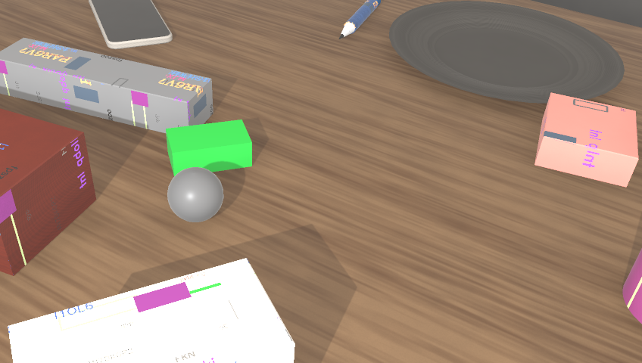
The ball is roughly 3.8 cm across.
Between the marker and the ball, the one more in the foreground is the ball.
